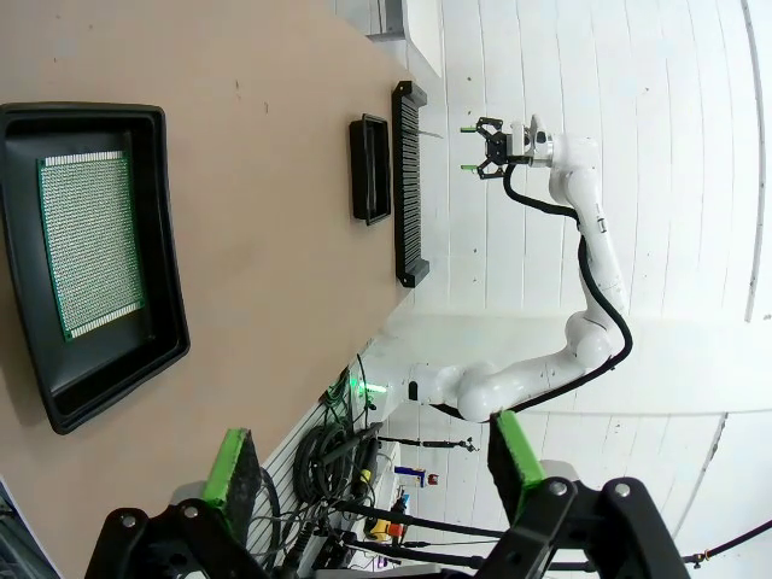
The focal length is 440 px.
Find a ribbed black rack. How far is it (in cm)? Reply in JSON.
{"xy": [408, 97], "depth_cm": 92.5}
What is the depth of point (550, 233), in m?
2.029
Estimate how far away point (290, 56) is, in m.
0.481
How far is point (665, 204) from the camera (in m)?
1.818
